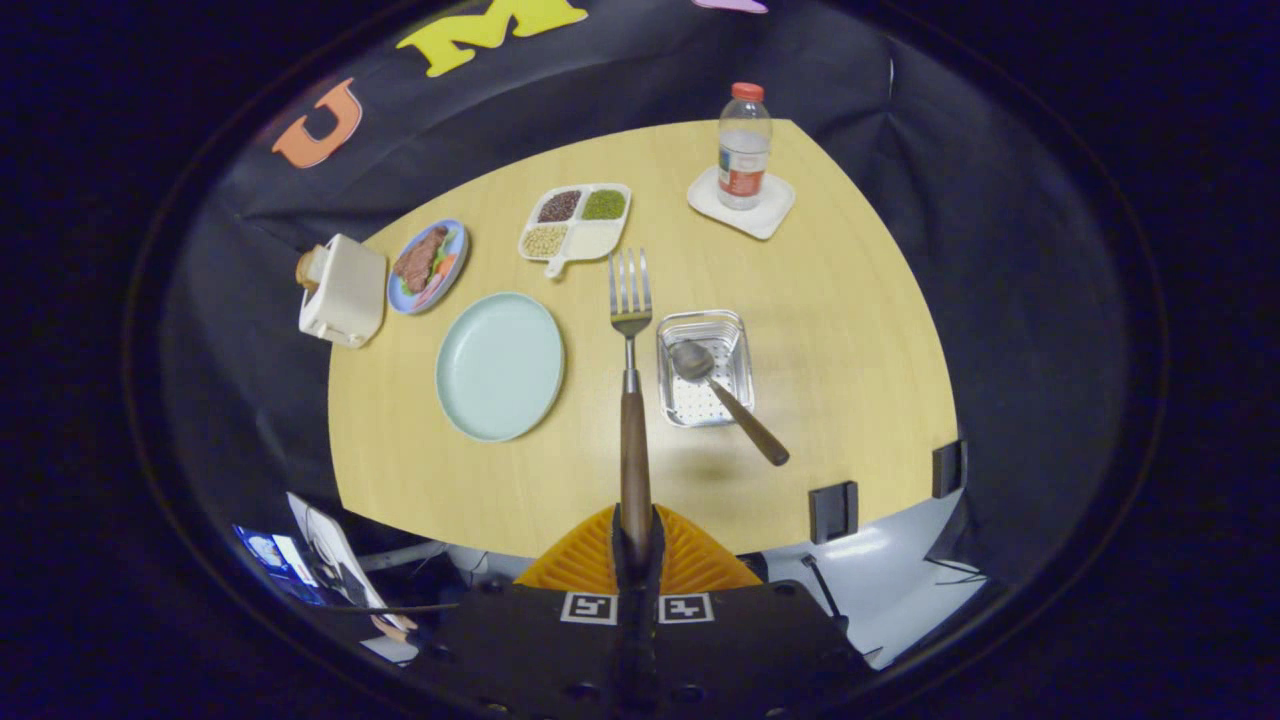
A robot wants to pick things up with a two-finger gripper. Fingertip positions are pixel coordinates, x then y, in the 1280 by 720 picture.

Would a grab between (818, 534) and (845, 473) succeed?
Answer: No

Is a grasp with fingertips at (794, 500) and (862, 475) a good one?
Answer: Yes

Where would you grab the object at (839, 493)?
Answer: [[800, 520], [860, 502]]

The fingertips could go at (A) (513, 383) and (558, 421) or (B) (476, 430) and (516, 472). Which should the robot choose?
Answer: A

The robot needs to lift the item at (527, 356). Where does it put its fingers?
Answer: [[516, 378], [549, 426]]

